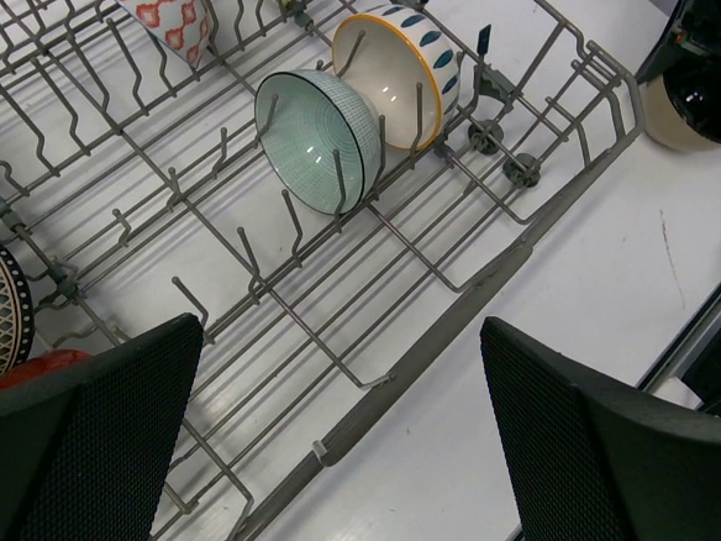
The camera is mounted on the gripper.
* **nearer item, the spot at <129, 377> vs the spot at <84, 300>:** the spot at <129, 377>
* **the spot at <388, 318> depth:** 411 mm
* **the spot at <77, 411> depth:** 84 mm
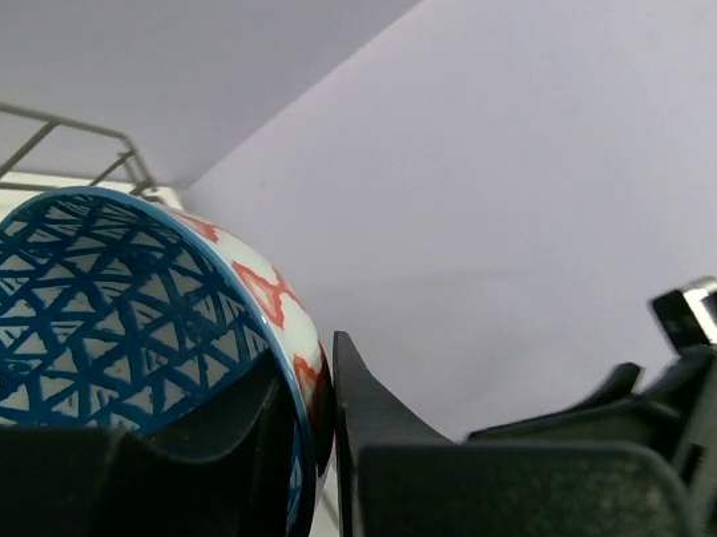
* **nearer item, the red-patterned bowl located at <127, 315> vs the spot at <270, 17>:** the red-patterned bowl located at <127, 315>
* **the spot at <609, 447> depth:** 34 mm
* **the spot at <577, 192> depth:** 595 mm
